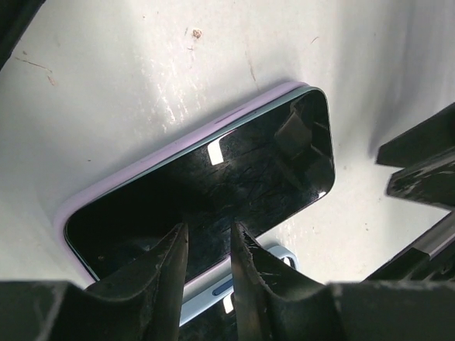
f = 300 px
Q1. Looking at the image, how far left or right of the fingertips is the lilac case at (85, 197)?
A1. 5.3 cm left

